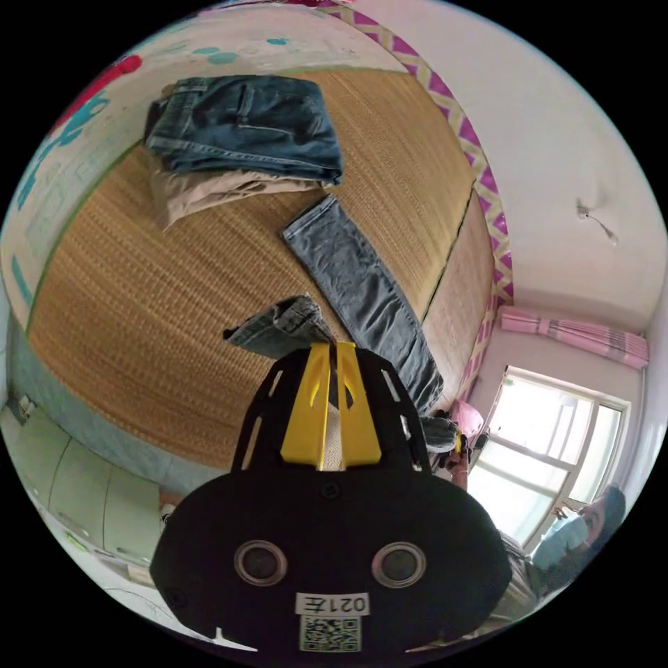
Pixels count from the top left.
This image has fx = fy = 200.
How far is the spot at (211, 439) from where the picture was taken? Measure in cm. About 41.7 cm.
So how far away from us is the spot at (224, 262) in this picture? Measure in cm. I'd say 37.1 cm.
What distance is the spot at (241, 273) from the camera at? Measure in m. Estimated at 0.399 m.
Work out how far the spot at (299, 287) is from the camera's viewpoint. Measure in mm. Somewhere near 491 mm.
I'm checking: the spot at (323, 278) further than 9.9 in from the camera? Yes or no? yes
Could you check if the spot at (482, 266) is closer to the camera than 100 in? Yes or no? yes
